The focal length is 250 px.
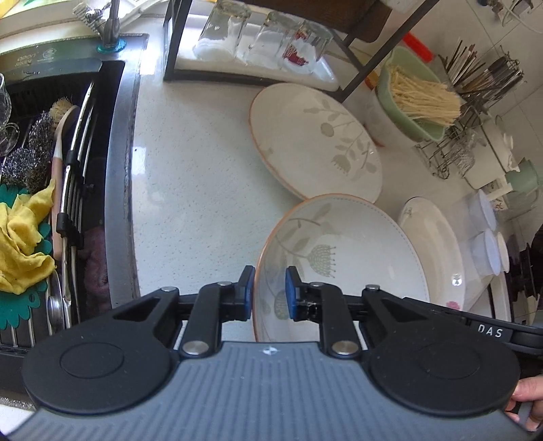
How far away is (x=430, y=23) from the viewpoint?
37.1cm

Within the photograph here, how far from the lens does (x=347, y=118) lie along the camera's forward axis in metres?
0.334

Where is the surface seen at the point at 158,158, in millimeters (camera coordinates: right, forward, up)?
(-105, 220, 52)

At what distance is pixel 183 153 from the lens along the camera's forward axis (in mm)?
233

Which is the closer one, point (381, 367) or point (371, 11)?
point (381, 367)

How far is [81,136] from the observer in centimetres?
21.3

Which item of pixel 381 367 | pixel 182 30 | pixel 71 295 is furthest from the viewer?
pixel 182 30

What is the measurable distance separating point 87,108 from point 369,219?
1.068ft

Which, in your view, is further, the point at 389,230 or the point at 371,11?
the point at 371,11

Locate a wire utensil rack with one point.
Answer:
(475, 112)

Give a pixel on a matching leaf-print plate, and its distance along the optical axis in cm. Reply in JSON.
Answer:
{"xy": [316, 142], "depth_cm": 31.7}

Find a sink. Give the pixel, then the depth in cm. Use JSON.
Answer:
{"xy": [120, 186], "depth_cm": 19.4}

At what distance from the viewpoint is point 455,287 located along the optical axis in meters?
0.322

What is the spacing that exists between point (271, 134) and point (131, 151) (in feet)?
0.515

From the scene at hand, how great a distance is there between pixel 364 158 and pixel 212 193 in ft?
0.695

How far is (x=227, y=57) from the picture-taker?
0.307 metres

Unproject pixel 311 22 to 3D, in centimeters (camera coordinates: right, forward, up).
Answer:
(6.1, 30.7, 29.5)

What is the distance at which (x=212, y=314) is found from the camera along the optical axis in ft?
0.254

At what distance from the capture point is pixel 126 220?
7.36 inches

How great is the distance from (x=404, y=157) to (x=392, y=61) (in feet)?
0.613
